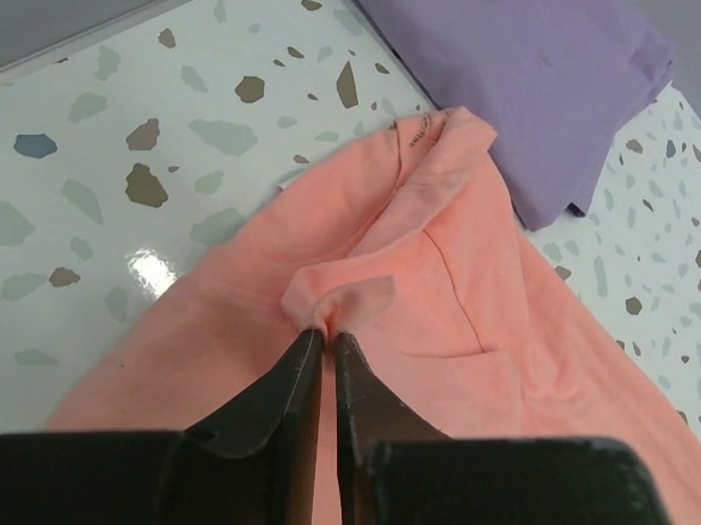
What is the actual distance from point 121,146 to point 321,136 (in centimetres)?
10.6

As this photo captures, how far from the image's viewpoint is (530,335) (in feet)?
0.920

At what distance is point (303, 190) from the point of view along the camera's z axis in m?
0.248

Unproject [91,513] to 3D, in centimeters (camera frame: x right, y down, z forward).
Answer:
(-1.7, 1.7, 3.0)

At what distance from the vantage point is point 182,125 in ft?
0.776

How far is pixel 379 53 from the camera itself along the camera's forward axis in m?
0.301

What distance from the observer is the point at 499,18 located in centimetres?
31.8

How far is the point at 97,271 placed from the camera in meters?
0.206

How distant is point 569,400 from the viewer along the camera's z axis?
0.954ft

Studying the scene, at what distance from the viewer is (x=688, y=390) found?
35.7cm

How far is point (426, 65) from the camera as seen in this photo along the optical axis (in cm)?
29.3

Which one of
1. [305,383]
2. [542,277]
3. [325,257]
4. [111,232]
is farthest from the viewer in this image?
[542,277]

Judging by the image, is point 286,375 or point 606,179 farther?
point 606,179

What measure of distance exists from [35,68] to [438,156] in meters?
0.203

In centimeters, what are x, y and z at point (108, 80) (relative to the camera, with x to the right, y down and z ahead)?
(-11.8, -8.9, 22.6)

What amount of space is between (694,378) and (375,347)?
0.969ft

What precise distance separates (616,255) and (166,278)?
12.75 inches

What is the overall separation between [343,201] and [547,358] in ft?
0.535

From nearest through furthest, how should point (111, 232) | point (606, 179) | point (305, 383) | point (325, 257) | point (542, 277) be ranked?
point (305, 383) < point (111, 232) < point (325, 257) < point (542, 277) < point (606, 179)

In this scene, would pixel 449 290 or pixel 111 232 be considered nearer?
pixel 111 232

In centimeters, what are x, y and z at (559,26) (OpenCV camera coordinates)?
(15.7, -17.7, 34.7)

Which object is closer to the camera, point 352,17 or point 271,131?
point 271,131

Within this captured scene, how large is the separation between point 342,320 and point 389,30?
22.2 centimetres
